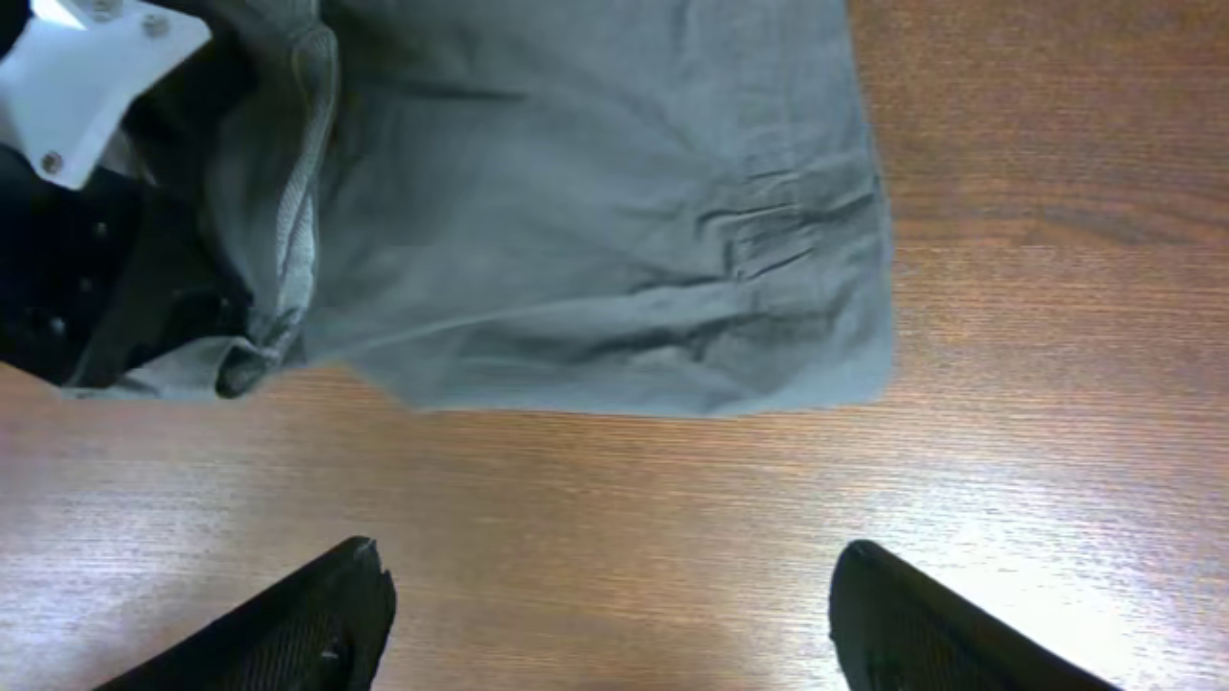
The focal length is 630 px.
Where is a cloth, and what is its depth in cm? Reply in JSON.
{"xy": [548, 202], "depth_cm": 27.8}
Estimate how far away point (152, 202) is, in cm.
19.1
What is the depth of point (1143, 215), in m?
0.26
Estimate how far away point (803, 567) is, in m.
0.28
